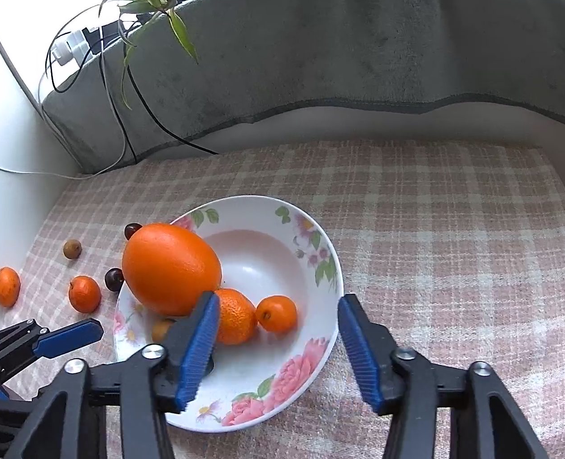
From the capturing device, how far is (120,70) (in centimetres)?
27.8

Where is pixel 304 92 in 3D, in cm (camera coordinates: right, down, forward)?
(2.4, -14.5, 26.6)

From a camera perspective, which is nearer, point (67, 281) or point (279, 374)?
point (279, 374)

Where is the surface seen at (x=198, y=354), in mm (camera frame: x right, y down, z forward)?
(-28, 43, 84)

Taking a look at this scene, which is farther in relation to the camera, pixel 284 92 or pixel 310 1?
pixel 284 92

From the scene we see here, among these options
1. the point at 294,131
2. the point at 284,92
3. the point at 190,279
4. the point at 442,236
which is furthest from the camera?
the point at 294,131

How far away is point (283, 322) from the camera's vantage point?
0.160m

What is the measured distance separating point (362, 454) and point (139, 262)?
0.607ft

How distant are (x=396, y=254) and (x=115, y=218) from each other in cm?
34.7

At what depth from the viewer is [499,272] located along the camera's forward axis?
156mm

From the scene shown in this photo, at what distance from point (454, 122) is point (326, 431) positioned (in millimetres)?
298

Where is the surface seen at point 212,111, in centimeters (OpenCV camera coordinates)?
(-8.8, -14.8, 31.7)

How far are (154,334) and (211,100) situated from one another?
0.875ft

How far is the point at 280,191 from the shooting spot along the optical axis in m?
0.269

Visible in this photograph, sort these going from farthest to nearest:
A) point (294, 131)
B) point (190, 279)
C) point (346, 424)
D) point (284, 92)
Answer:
point (294, 131)
point (284, 92)
point (190, 279)
point (346, 424)

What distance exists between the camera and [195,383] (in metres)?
0.076

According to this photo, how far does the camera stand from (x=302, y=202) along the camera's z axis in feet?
0.823

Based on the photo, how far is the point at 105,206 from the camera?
361mm

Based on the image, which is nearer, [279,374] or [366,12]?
[279,374]

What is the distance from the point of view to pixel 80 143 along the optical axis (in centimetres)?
42.4

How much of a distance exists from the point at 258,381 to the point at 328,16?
0.940 ft

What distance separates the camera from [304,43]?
0.715ft
